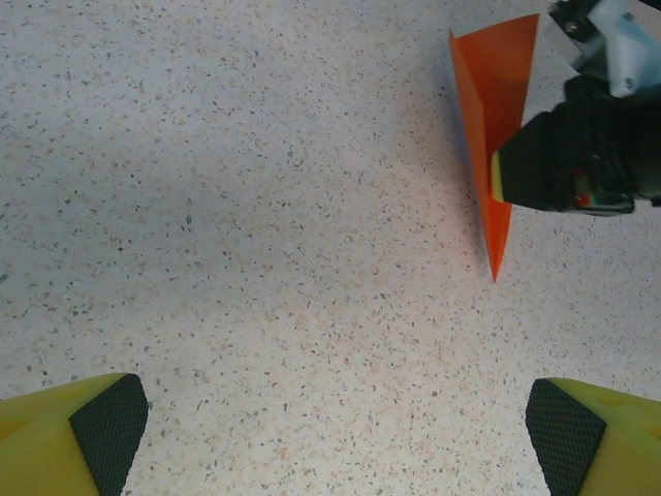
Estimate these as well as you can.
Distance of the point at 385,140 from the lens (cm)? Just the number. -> 32.1
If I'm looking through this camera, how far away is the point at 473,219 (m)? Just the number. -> 0.331
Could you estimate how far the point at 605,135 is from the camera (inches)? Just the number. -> 7.9
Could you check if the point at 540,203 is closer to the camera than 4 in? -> Nope
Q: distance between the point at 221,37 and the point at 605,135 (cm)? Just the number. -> 25.5
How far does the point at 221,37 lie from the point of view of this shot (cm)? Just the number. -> 29.1
